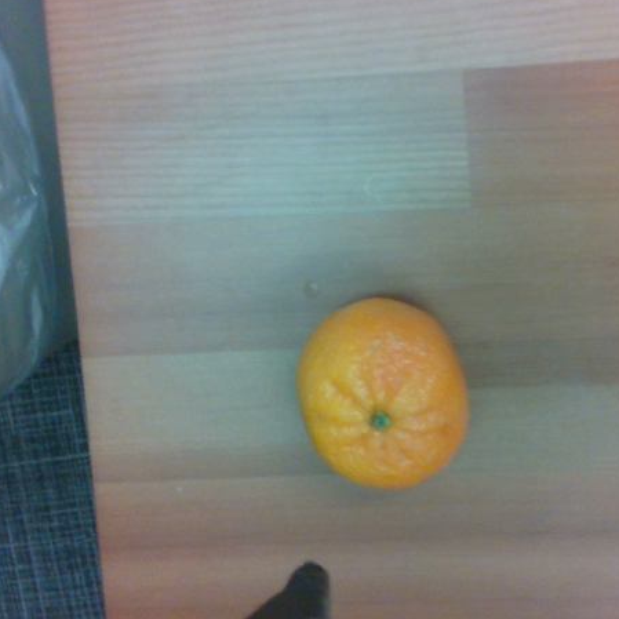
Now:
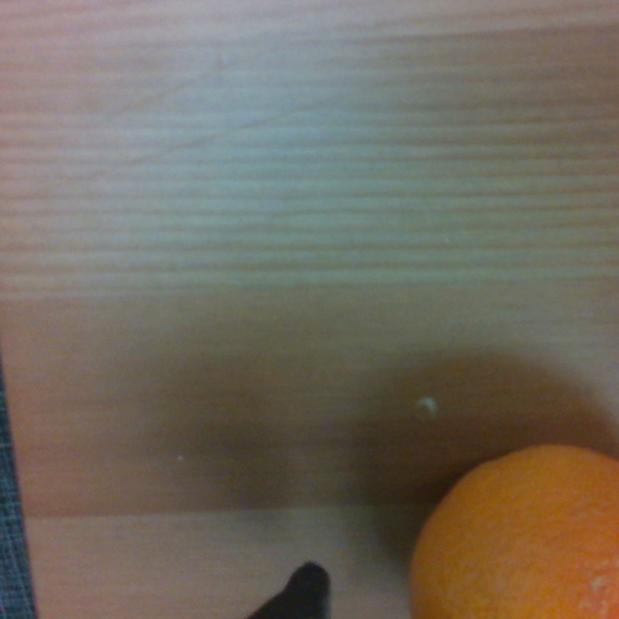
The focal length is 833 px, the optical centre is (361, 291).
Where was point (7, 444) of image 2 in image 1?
[53, 459]
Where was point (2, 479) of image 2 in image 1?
[47, 490]
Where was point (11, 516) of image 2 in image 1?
[54, 523]
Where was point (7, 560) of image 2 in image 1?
[49, 564]
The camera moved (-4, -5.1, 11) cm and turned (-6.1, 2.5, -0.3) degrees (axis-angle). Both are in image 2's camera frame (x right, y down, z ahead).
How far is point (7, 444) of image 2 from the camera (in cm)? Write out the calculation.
In image 1: (53, 459)
Lens distortion: small
Without the rotation = (53, 459) rotated by (6.1, -2.5, 0.3) degrees = (16, 369)
Shift in y = 369 − 444 = -75 px
Pixels from centre = 369 − 291 = 78 px
Depth = (focal length × move down − pixels from centre × move ahead) / shift = (833 × (-5.1) − 78 × 11) / (-75) = (-4248.3 − 858) / (-75) = -5106.3 / (-75) = 68.1 cm
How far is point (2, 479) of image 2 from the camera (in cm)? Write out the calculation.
In image 1: (47, 490)
Lens distortion: small
Without the rotation = (47, 490) rotated by (6.1, -2.5, 0.3) degrees = (11, 399)
Shift in y = 399 − 479 = -80 px
Pixels from centre = 399 − 291 = 108 px
Depth = (focal length × move down − pixels from centre × move ahead) / shift = (833 × (-5.1) − 108 × 11) / (-80) = (-4248.3 − 1188) / (-80) = -5436.3 / (-80) = 68.0 cm
